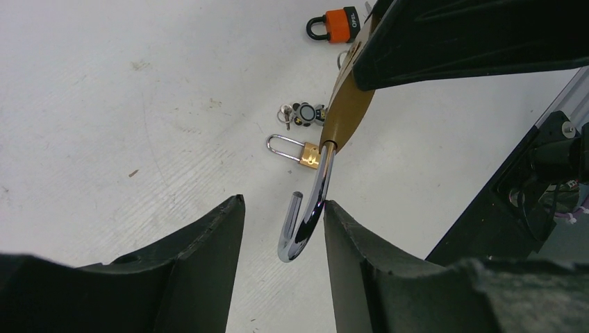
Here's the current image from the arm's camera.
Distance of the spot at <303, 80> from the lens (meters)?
0.406 m

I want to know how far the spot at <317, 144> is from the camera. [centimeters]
40.1 cm

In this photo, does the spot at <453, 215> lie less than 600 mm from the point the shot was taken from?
yes

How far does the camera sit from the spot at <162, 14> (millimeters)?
371 mm

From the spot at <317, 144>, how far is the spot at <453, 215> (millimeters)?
231 mm

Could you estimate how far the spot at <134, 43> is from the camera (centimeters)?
36.0 cm

